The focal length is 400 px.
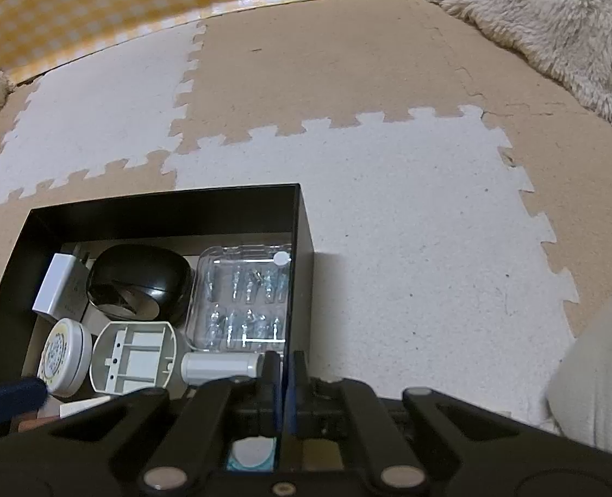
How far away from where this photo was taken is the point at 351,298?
0.252m

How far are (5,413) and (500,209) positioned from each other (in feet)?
1.082

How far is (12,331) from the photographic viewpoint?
0.216 m

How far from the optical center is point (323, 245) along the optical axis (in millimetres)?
275

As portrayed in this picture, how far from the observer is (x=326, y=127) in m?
0.338

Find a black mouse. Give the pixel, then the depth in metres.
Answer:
(140, 281), 0.242 metres

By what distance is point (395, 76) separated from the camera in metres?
0.369

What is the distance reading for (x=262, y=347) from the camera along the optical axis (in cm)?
23.3

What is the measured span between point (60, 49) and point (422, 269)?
633 millimetres

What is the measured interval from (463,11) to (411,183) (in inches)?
11.59

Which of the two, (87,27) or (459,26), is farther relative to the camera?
(87,27)

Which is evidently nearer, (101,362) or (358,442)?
(358,442)

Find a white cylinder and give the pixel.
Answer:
(219,367)

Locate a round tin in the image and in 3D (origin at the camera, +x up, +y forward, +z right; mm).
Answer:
(61, 357), at (-68, 213, -152)

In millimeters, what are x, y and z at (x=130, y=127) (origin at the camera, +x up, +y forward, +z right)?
(128, 384, -183)

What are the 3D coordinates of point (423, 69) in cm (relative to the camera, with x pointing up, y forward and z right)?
(18.3, 37.3, 12.0)

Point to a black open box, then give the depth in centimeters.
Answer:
(169, 206), 23.6 centimeters

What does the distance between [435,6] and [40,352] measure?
1.912 feet

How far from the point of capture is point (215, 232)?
0.846ft

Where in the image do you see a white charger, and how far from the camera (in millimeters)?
(59, 290), 240 millimeters

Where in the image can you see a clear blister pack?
(243, 303)

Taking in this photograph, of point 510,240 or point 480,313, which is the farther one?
point 510,240

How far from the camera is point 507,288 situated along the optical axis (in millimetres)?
240
